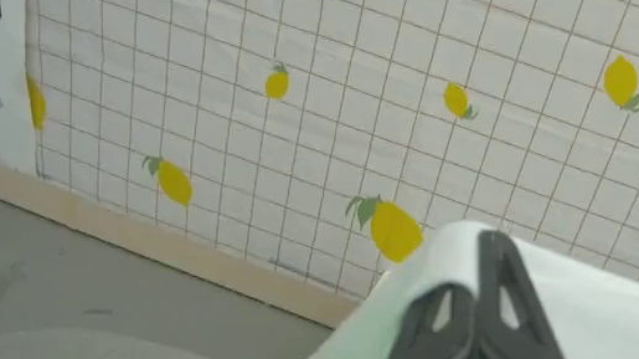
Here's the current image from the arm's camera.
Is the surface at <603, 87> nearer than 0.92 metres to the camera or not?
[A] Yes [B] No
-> A
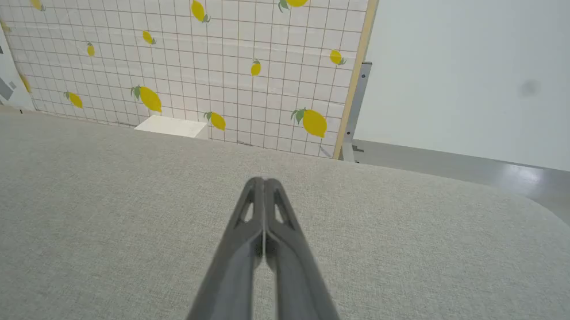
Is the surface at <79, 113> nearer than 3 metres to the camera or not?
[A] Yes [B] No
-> A
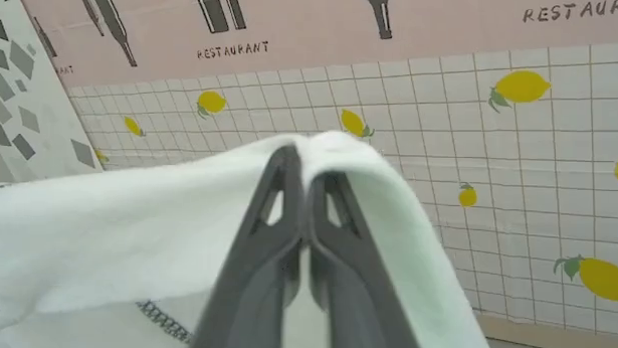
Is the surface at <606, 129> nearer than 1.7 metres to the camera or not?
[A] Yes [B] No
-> A
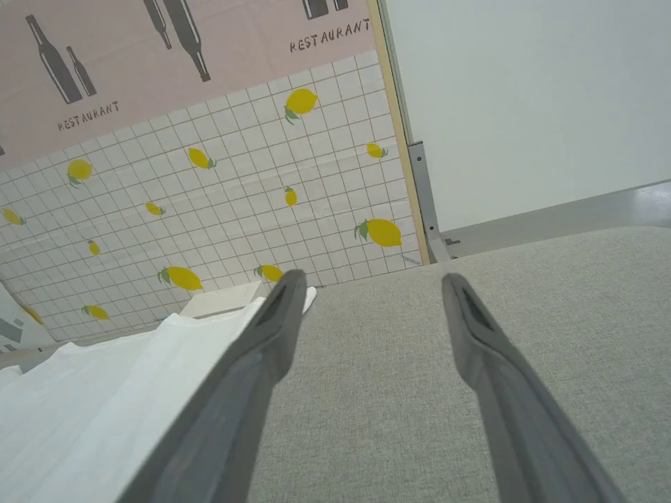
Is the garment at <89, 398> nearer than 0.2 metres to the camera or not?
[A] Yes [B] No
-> B
